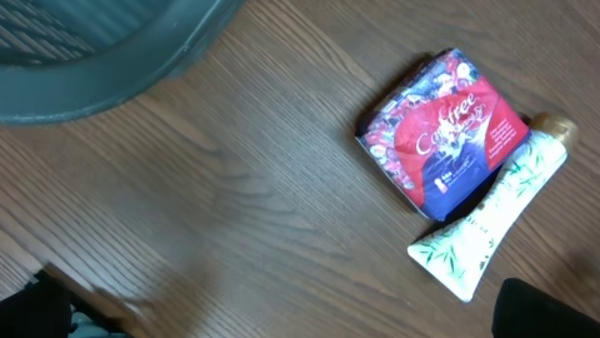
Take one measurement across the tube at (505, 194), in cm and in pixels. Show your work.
Real span ≈ 21.6 cm
Opposite edges: (436, 277), (569, 120)
Span in pixels = sqrt((569 - 436)^2 + (277 - 120)^2) = 206 px
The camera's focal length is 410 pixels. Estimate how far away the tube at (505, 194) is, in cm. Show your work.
Distance = focal length * real span / span in pixels = 410 * 21.6 / 206 = 43.0 cm
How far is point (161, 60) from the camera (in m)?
0.18
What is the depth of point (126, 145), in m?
0.40
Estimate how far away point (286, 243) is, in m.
0.43
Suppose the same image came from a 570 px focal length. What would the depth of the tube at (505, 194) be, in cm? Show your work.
Distance = focal length * real span / span in pixels = 570 * 21.6 / 206 = 59.8 cm
